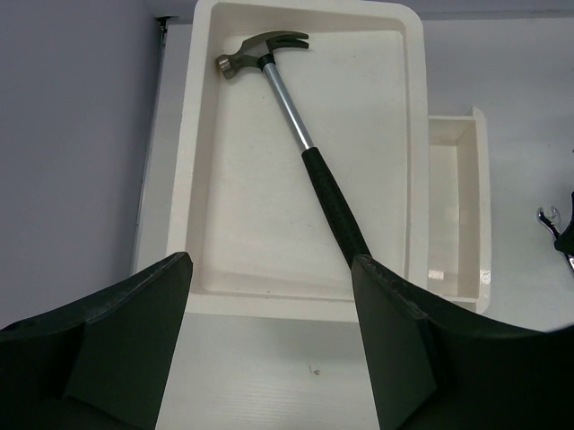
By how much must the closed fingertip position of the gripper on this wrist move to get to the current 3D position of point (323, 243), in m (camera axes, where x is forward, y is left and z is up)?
(0.132, -0.038, -0.001)

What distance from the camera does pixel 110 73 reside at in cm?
51.5

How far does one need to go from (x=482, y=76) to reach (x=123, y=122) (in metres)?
0.57

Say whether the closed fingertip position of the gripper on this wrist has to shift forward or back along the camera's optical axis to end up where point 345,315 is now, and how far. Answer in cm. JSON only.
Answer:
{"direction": "forward", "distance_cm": 10.5}

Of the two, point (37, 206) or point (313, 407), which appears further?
point (313, 407)

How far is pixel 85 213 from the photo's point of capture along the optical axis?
482 mm

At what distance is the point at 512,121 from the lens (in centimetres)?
52.6

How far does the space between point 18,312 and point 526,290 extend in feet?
2.12

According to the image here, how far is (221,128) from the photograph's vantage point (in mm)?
305

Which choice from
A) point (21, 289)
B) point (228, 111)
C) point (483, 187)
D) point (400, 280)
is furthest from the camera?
point (483, 187)

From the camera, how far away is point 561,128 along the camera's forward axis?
51.6cm

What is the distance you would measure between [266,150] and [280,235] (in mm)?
73

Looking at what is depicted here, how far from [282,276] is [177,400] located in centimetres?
34.8

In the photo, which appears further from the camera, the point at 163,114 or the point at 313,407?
the point at 163,114

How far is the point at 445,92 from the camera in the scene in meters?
0.55

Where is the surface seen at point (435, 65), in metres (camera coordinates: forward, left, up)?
(0.557, -0.245, 0.249)

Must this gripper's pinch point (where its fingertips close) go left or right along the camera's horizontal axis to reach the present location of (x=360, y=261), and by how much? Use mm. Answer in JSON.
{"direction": "right", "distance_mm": 36}

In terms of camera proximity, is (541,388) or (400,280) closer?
(541,388)

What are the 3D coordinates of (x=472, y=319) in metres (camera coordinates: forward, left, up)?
(0.079, -0.043, -0.022)

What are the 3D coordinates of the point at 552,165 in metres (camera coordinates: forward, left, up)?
(0.508, -0.396, 0.082)

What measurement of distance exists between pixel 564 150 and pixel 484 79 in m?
0.16

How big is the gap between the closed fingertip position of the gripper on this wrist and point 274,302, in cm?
11.3

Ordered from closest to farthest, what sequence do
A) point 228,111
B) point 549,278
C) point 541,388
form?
point 541,388
point 228,111
point 549,278

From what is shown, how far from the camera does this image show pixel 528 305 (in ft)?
1.57

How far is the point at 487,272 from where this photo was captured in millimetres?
417

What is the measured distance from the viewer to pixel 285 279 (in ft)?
0.91

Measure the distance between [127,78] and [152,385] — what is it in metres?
0.57
